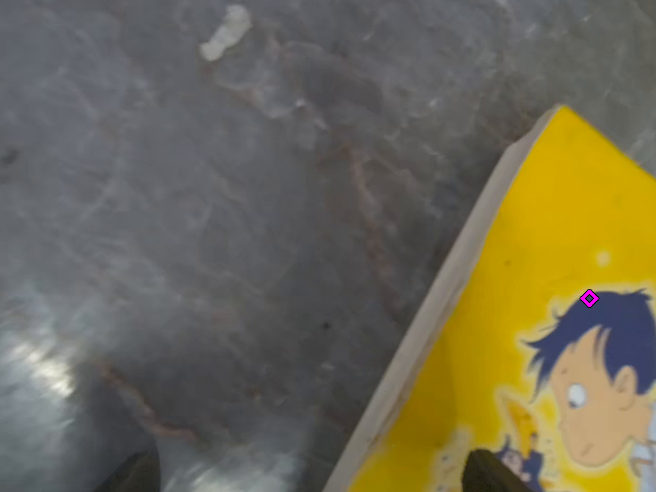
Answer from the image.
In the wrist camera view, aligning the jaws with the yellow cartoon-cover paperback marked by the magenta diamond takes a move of 8.8 centimeters to the right and 3.1 centimeters up.
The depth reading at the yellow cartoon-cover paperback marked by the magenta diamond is 11.0 centimeters.
